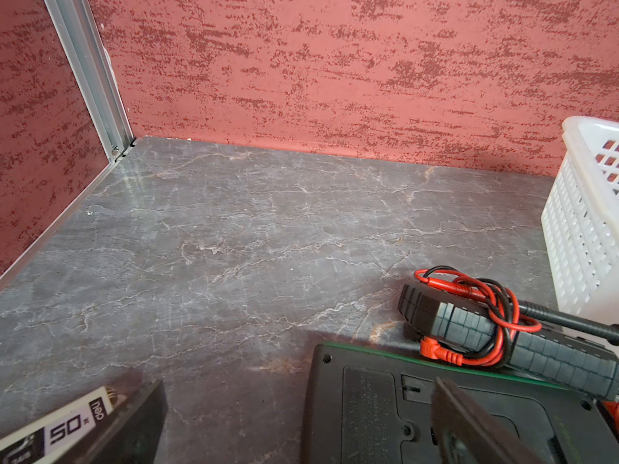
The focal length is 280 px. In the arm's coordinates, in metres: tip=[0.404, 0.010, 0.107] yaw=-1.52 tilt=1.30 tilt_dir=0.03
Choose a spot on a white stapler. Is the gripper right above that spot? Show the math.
White stapler: at (34, 440)
Where the gripper would land: (282, 460)
Offset right in the image: about -0.116 m
Offset up in the image: about -0.002 m
Image right, in the arm's axes = (cos(yaw), sin(yaw)) = (cos(-1.52), sin(-1.52)) = (0.051, -0.999)
Image up, in the arm's axes = (-sin(yaw), cos(yaw)) = (0.999, 0.051)
Move = offset right * image right + offset up * image up = -0.116 * (0.051, -0.999) + (-0.002) * (0.999, 0.051) = (-0.008, 0.116) m
Target = tip + move = (0.404, 0.010) + (-0.008, 0.116) = (0.396, 0.126) m
Length of the move = sqrt((-0.008)^2 + 0.116^2) = 0.116 m
Lined up (within 0.02 m)? 0.116 >= 0.02, so no
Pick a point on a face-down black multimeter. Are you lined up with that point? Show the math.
Face-down black multimeter: at (395, 418)
Where the gripper would land: (282, 460)
Offset right in the image: about 0.061 m
Offset up in the image: about 0.013 m
Image right, in the arm's axes = (cos(yaw), sin(yaw)) = (cos(-1.52), sin(-1.52)) = (0.051, -0.999)
Image up, in the arm's axes = (-sin(yaw), cos(yaw)) = (0.999, 0.051)
Move = offset right * image right + offset up * image up = 0.061 * (0.051, -0.999) + 0.013 * (0.999, 0.051) = (0.016, -0.060) m
Target = tip + move = (0.404, 0.010) + (0.016, -0.060) = (0.420, -0.050) m
Length of the move = sqrt(0.016^2 + (-0.060)^2) = 0.062 m
Lined up (within 0.02 m)? 0.062 >= 0.02, so no
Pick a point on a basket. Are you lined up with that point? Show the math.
Basket: at (585, 232)
Where the gripper would land: (282, 460)
Offset right in the image: about 0.219 m
Offset up in the image: about 0.119 m
Image right, in the arm's axes = (cos(yaw), sin(yaw)) = (cos(-1.52), sin(-1.52)) = (0.051, -0.999)
Image up, in the arm's axes = (-sin(yaw), cos(yaw)) = (0.999, 0.051)
Move = offset right * image right + offset up * image up = 0.219 * (0.051, -0.999) + 0.119 * (0.999, 0.051) = (0.130, -0.213) m
Target = tip + move = (0.404, 0.010) + (0.130, -0.213) = (0.534, -0.203) m
Length of the move = sqrt(0.130^2 + (-0.213)^2) = 0.250 m
Lined up (within 0.02 m)? 0.250 >= 0.02, so no
